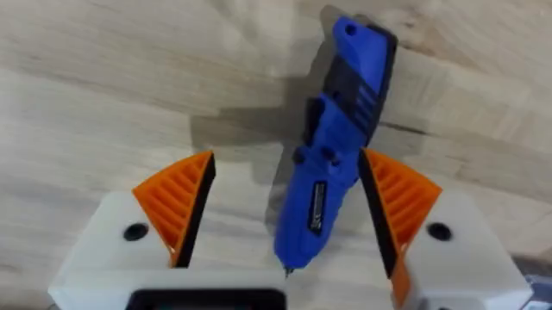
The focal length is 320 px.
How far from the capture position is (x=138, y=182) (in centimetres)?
27.3

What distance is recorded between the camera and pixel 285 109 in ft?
0.829

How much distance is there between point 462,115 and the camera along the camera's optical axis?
263 mm

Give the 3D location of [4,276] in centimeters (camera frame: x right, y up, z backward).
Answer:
(-26.8, -12.4, -30.8)

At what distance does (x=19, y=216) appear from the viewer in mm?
280

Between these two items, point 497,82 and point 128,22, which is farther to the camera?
point 497,82

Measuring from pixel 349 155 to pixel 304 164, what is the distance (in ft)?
0.110

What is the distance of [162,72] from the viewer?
0.773 ft

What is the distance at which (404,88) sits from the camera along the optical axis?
0.821 feet

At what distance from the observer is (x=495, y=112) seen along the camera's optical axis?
0.862 ft

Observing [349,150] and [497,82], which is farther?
[497,82]

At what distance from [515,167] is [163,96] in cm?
31.3

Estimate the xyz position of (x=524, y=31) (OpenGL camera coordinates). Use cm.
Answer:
(18.4, 9.0, -23.7)

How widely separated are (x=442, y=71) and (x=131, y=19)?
234 millimetres

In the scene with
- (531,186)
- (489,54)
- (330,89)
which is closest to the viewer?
(330,89)

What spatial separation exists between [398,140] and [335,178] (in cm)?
7.5

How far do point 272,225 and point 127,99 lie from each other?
0.166 meters

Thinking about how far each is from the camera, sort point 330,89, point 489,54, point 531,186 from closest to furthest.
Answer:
point 330,89, point 489,54, point 531,186

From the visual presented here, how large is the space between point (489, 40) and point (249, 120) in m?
0.193

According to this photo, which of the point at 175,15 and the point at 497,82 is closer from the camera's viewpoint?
the point at 175,15

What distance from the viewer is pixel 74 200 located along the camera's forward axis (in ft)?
0.907

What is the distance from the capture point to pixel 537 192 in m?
0.299

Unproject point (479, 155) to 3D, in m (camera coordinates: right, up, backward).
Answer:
(0.177, -0.004, -0.279)
